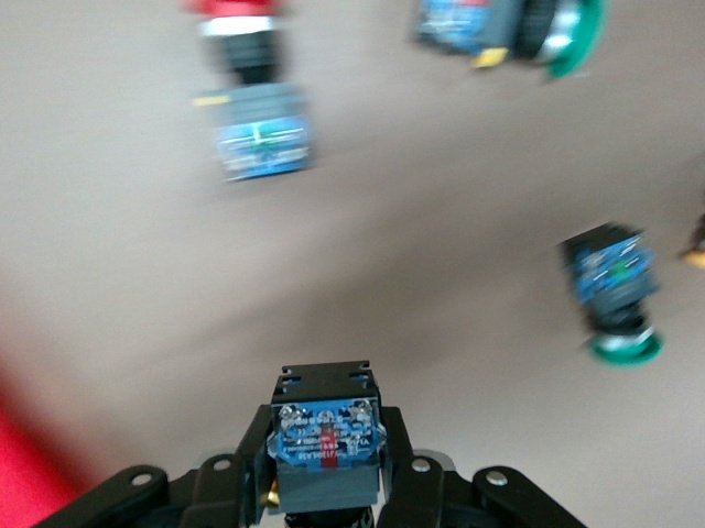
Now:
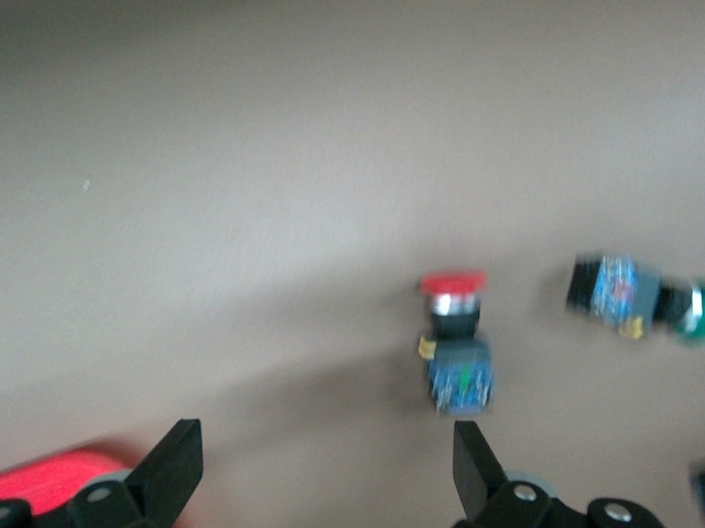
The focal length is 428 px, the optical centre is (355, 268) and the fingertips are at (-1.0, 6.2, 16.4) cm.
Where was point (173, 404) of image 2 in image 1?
out of view
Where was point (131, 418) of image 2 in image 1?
out of view
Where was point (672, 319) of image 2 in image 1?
[538, 35]
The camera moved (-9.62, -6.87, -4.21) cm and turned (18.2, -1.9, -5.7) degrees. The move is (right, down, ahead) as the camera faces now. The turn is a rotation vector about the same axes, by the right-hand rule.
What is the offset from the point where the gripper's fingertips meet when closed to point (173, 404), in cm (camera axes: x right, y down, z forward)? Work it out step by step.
Match in image 1: out of view, so can't triangulate
Depth by eye ≈ 26.2 cm
Right of the camera ≈ -11.3 cm
Down from the camera ≈ 8.4 cm
Offset = (right, down, depth) − fingertips = (-11.3, 8.4, 26.2) − (-1.0, 6.2, 16.4) = (-10.3, 2.2, 9.8) cm
Between the fingers? no
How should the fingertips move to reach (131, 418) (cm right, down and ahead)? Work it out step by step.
Match in image 1: out of view, so can't triangulate
Depth by eye ≈ 26.1 cm
Right of the camera = (x − centre x) × depth / focal length = (131 − 355) × 26.1 / 428 = -13.7 cm
Down from the camera = (y − centre y) × depth / focal length = (418 − 268) × 26.1 / 428 = 9.1 cm
Offset = (right, down, depth) − fingertips = (-13.7, 9.1, 26.1) − (-1.0, 6.2, 16.4) = (-12.7, 2.9, 9.7) cm
Between the fingers? no
